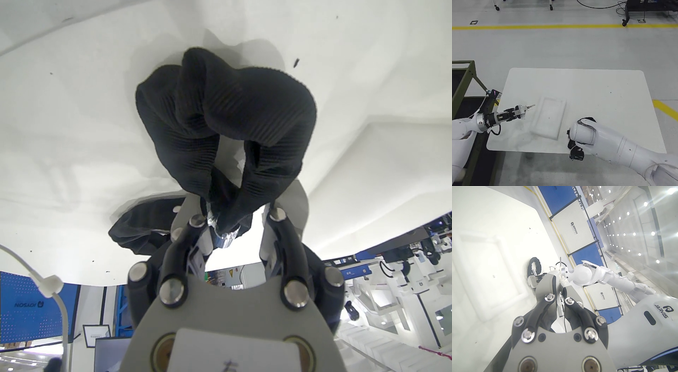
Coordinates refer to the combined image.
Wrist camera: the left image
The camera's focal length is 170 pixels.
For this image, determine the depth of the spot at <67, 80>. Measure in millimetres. 62
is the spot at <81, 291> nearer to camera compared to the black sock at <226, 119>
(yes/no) No
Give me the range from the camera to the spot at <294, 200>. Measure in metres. 0.103
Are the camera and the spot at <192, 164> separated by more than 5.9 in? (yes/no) No
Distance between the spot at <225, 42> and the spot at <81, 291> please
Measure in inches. 155.4
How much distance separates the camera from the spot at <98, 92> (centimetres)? 6.8
